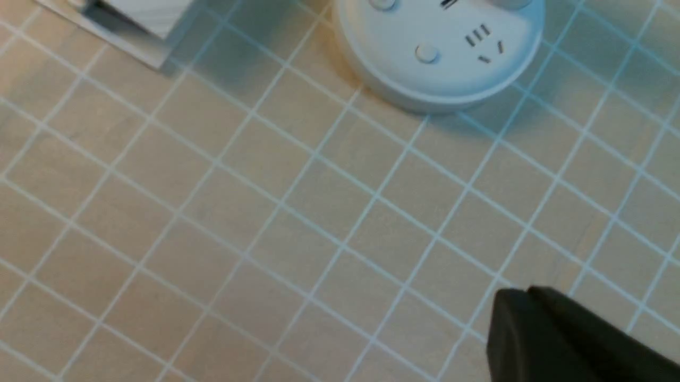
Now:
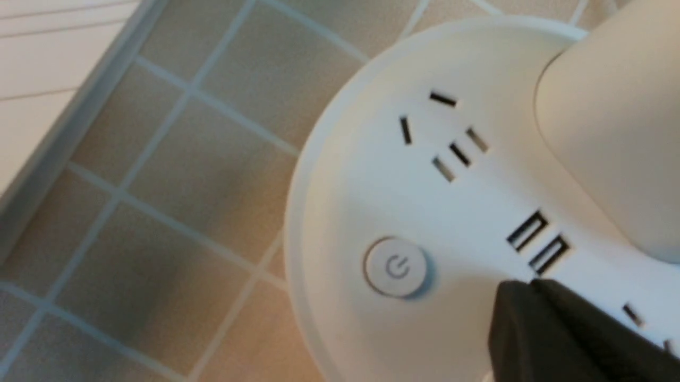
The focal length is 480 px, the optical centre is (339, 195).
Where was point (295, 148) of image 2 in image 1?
out of view
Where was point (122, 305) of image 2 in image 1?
[258, 20]
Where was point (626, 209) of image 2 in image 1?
out of view
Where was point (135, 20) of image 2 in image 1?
out of view
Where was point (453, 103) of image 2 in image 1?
out of view
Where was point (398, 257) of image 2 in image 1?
out of view
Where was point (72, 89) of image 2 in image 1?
out of view
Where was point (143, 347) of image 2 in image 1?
[267, 41]
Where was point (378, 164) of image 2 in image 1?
out of view
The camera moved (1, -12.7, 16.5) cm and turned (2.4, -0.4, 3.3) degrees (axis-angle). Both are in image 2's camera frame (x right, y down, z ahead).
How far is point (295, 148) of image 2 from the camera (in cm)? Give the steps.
Match in image 1: out of view, so can't triangulate
Depth ≈ 15.2 cm
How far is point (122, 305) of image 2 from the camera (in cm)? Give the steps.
Match in image 1: (258, 20)
Lens distortion: small
With the camera's turn undone = (258, 20) rotated by (-2.4, 0.4, -3.3) degrees = (253, 47)
Disparity in y = 47 - 305 = -258 px
Pixels from centre = 47 - 195 = -148 px
Depth = (focal length × move down - pixels from centre × move ahead) / disparity = (480 × (-12.7) - (-148) × 16.5) / (-258) = (-6096 - (-2442)) / (-258) = -3654 / (-258) = 14.2 cm
